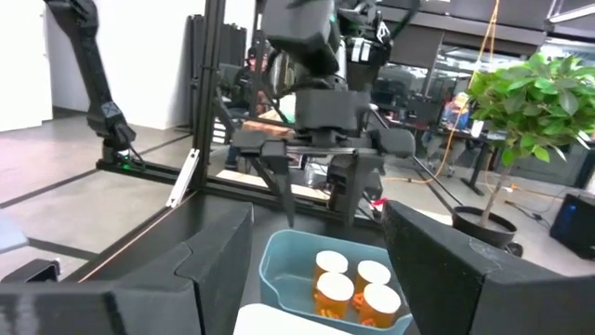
Q: Could a parallel gripper set to 100 millimeters close around the white cap at [336, 287]?
A: Yep
